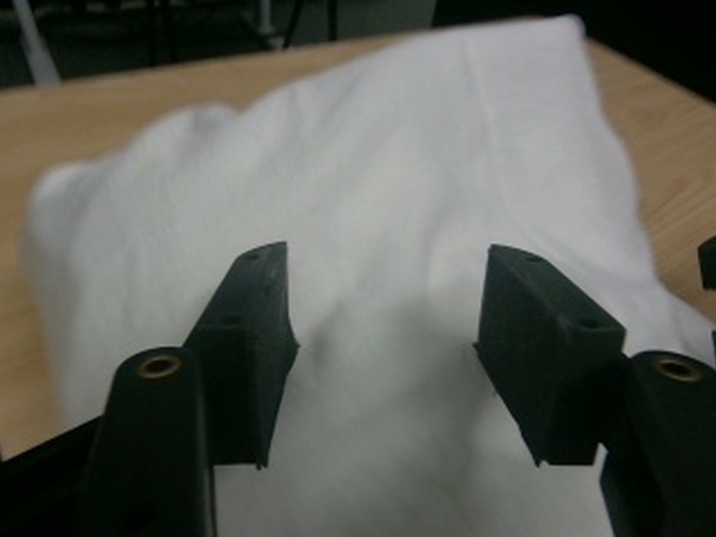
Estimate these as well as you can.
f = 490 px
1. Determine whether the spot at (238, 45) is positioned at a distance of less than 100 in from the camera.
yes
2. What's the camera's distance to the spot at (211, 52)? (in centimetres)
approx. 160.6 cm
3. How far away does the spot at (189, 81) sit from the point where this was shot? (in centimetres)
approx. 33.1 cm
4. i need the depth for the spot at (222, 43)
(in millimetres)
approx. 1664 mm
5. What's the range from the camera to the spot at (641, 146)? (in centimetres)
approx. 34.8 cm
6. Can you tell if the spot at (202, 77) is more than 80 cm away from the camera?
no
